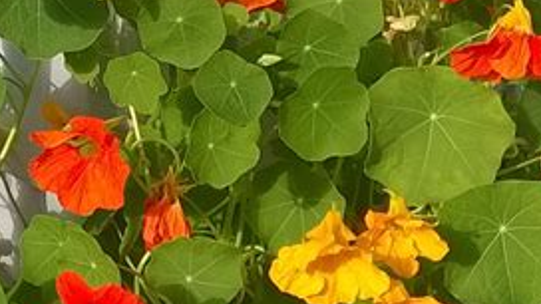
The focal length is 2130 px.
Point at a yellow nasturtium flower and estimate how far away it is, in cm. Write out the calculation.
Position in the image: (329, 267)
Edge pixels: (271, 263), (386, 273)
Size in pixels = √((386 - 271)² + (273 - 263)²) = 115 px
True size ≈ 5.1 cm
Distance = focal length · true size / size in pixels = 2130 · 5.1 / 115 = 94.5 cm
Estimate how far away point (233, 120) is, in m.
0.962
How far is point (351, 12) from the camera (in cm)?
99.6
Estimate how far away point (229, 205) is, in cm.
100.4
